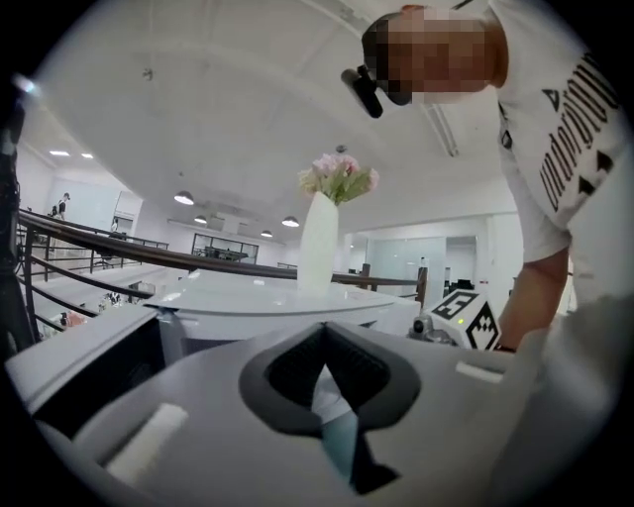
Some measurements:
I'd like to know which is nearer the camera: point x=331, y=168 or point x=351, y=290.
point x=331, y=168
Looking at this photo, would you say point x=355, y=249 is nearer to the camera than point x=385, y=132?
no
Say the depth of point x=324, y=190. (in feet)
That's 0.9 ft.
